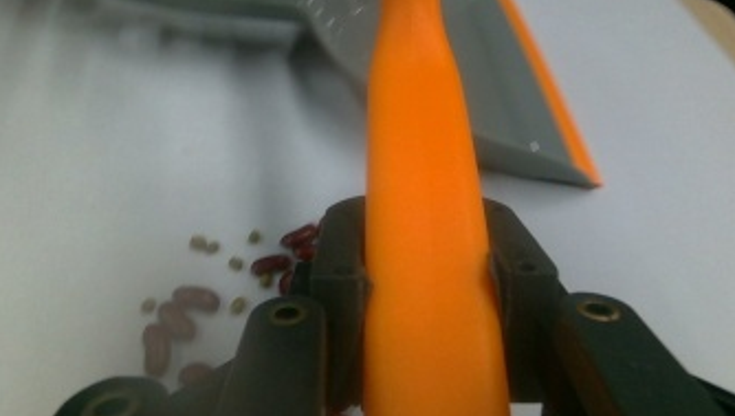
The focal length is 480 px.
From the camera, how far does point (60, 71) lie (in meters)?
0.223

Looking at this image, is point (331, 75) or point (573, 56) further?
point (573, 56)

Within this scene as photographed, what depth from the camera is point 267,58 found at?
25.5 centimetres

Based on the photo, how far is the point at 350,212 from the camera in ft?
0.320

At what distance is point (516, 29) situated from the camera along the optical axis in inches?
12.09

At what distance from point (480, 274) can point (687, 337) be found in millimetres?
168

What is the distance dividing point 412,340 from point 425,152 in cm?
3.4

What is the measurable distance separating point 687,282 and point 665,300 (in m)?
0.018

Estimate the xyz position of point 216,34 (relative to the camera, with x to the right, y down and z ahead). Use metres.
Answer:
(-0.082, -0.095, 0.260)

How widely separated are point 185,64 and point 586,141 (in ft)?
0.706

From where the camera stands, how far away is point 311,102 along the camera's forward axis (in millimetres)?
240

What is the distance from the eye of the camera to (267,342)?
2.49 inches

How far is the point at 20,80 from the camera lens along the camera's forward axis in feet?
0.706

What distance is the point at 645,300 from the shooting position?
20.2 cm

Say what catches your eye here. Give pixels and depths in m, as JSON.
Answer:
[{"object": "orange brush handle", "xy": [425, 219], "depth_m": 0.081}, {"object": "beans", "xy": [181, 313], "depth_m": 0.163}, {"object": "grey dustpan", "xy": [480, 67], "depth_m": 0.281}]

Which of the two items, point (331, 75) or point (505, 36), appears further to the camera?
point (505, 36)

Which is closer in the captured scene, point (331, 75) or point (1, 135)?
point (1, 135)

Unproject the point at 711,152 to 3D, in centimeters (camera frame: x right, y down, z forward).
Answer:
(20.1, -3.2, 27.4)
